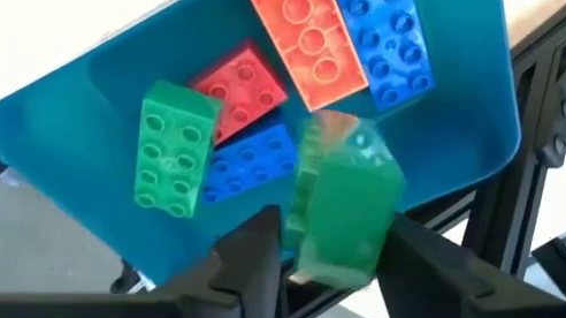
* **left or right from the gripper to the red block @ (x=232, y=89):** left
* **planar gripper move to the blue block @ (x=392, y=32):** 3.4 centimeters right, 4.7 centimeters up
* **the blue block @ (x=392, y=32) forward separation from the fingertips along the approach axis:** 8.0 centimeters
* **claw tip to the blue tray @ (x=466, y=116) distance:** 10.6 centimeters
* **Euclidean distance to the orange block @ (x=307, y=29) from fingertips:** 8.4 centimeters
* **pre-approach fingertip alignment for the green block @ (x=345, y=203):** 0.1 centimeters right, 1.6 centimeters up
